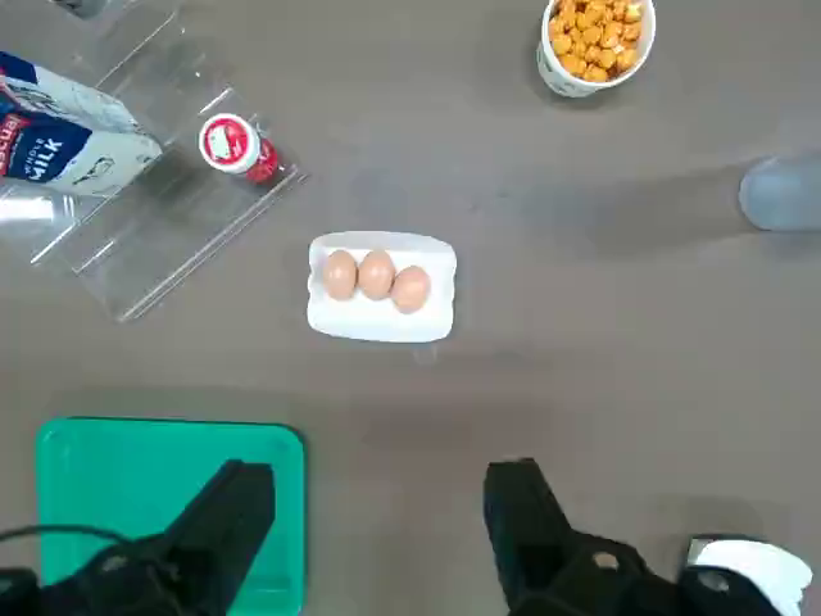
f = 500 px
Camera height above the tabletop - 61cm
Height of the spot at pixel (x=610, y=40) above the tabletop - 6cm
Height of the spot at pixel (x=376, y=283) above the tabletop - 3cm
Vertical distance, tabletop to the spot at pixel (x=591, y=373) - 0cm
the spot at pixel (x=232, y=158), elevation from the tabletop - 11cm
